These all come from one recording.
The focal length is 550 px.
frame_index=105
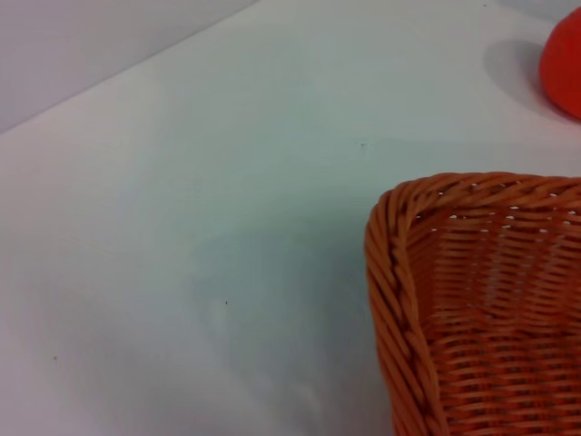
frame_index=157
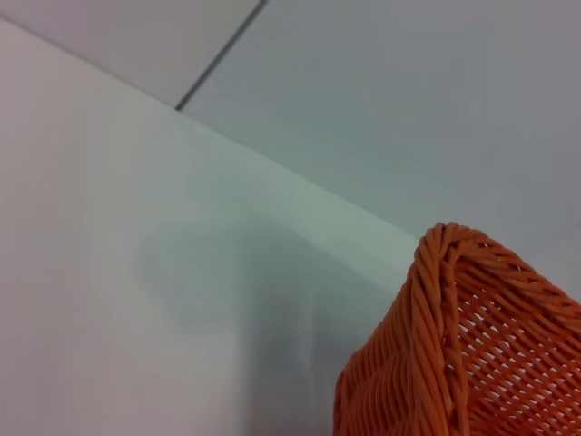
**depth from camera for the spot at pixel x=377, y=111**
It's 39.7 cm away.

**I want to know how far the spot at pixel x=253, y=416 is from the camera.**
25.9 cm, roughly.

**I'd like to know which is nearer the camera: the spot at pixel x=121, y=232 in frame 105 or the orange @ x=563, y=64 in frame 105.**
The spot at pixel x=121, y=232 in frame 105 is closer.

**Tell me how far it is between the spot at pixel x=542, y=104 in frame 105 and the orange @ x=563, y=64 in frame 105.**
Roughly 3.5 cm in a straight line.

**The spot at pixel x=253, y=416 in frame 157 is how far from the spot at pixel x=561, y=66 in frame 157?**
approx 30.2 cm

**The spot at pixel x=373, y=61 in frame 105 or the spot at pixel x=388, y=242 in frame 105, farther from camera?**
The farther one is the spot at pixel x=373, y=61 in frame 105.

